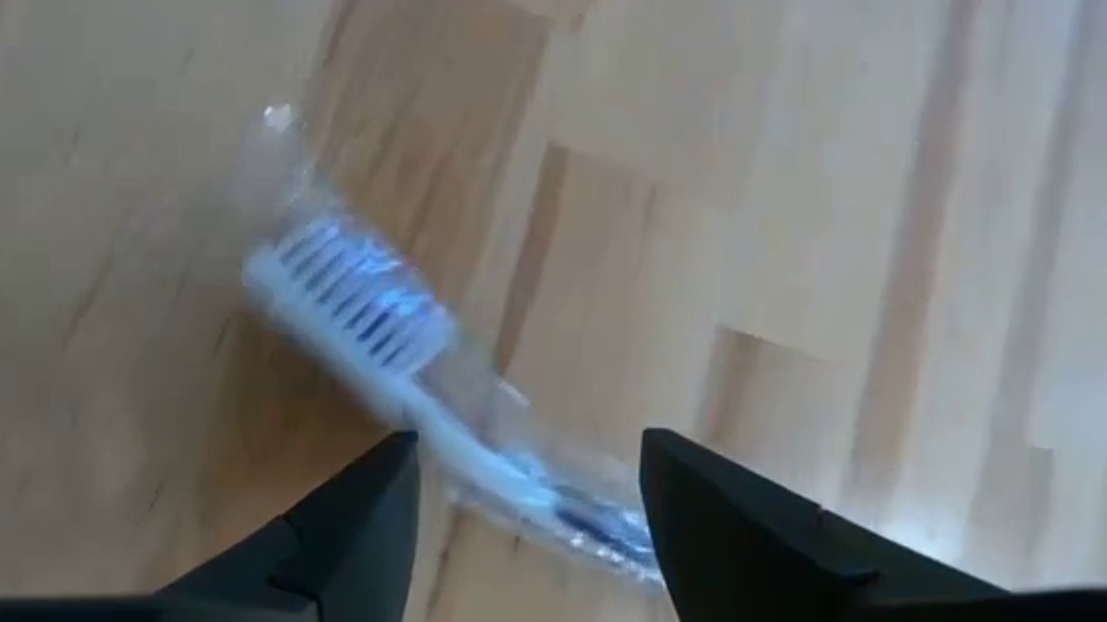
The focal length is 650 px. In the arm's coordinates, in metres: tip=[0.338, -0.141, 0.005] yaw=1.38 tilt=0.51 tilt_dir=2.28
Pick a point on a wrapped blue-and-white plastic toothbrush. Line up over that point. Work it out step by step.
Wrapped blue-and-white plastic toothbrush: pixel (425, 427)
Going straight down, the gripper lands at: (529, 447)
Error right in the picture ≈ -0.019 m
Error up in the picture ≈ 0.004 m
Picture right, in the arm's axes = (cos(yaw), sin(yaw)) = (cos(1.38), sin(1.38)) = (0.190, 0.982)
Picture up, in the arm's axes = (-sin(yaw), cos(yaw)) = (-0.982, 0.190)
Move = error right × picture right + error up × picture up = -0.019 × (0.190, 0.982) + 0.004 × (-0.982, 0.190) = (-0.008, -0.018) m
New position = tip + move = (0.338, -0.141) + (-0.008, -0.018) = (0.330, -0.159) m
Distance to move = √((-0.008)² + (-0.018)²) = 0.01970 m
Already lined up (within 0.02 m)? 0.01970 < 0.02, so yes
